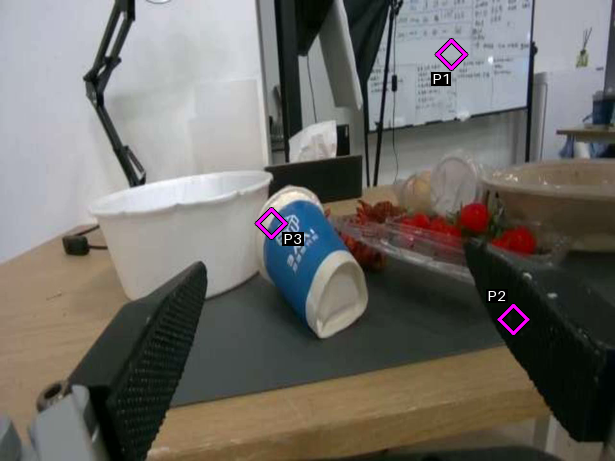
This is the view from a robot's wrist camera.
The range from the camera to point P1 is 252 cm.
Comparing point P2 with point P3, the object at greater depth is point P3.
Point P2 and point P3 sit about 24 cm from each other.
